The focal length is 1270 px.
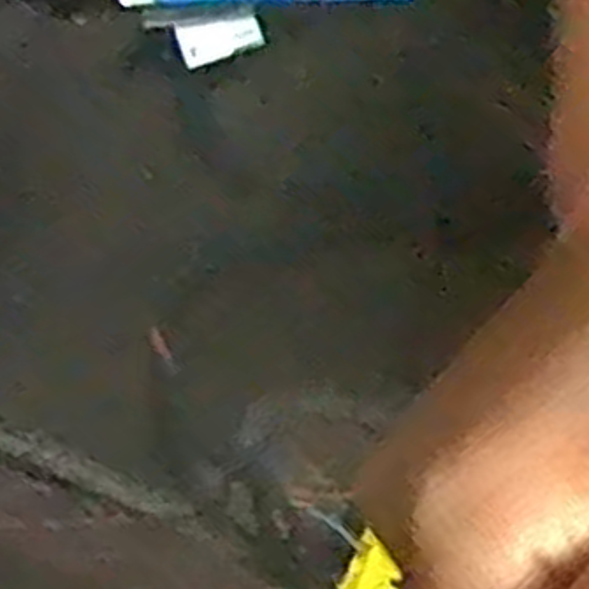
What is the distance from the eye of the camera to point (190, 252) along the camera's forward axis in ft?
1.943

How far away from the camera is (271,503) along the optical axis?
500 mm

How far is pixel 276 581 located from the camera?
0.495m

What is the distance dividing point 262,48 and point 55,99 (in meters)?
0.096

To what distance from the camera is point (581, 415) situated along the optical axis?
0.211 meters

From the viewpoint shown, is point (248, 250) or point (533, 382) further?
point (248, 250)

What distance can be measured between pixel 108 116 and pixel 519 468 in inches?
15.06

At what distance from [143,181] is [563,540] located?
39.7 centimetres

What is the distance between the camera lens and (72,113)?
1.844ft

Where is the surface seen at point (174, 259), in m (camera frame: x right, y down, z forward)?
(-0.056, -0.017, 0.603)

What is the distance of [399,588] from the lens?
0.487 m

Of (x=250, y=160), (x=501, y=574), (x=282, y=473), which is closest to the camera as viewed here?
(x=501, y=574)

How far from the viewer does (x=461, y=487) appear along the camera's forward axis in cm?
21.2

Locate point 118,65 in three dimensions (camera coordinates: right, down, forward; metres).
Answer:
(-0.077, -0.101, 0.561)

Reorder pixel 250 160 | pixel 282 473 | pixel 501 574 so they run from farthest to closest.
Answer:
pixel 250 160
pixel 282 473
pixel 501 574

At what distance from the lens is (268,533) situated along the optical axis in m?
0.498

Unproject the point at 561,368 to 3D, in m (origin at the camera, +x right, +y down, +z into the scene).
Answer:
(0.046, 0.013, 0.219)

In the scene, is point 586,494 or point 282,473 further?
point 282,473

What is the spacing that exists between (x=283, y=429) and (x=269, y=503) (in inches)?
1.21

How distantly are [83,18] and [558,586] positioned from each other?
1.411ft

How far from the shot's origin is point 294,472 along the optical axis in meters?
0.506

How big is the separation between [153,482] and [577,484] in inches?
12.80

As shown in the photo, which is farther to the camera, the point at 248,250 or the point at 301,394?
the point at 248,250
